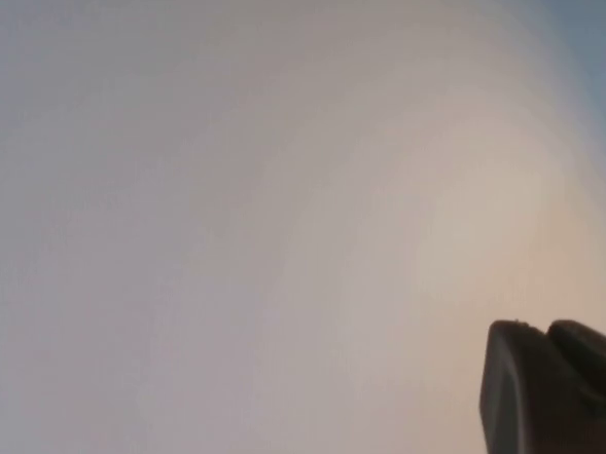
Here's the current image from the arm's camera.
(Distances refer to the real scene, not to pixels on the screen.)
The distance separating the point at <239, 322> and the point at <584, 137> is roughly 67.4cm.
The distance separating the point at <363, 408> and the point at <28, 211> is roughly 47.7cm.
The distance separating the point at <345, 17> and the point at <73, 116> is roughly 39.9cm.
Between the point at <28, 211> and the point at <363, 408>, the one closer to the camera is the point at <28, 211>.
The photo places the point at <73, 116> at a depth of 71.4cm.
